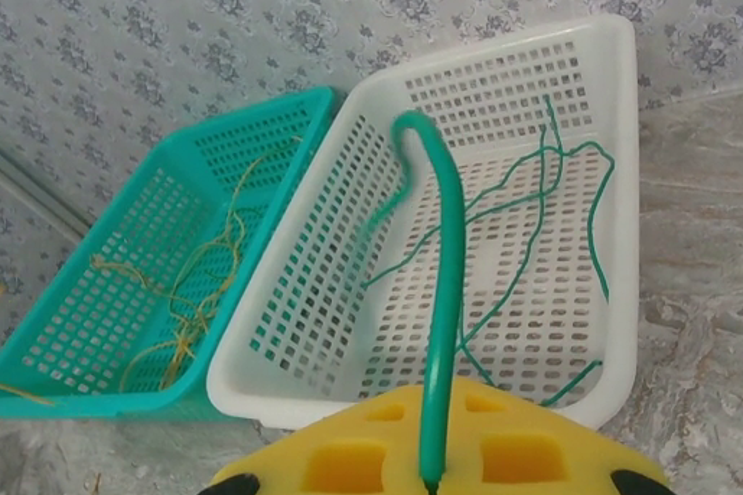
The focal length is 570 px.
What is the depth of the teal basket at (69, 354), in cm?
48.5
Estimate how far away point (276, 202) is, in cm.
46.7
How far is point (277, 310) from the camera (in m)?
0.405
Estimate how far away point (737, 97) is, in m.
0.476
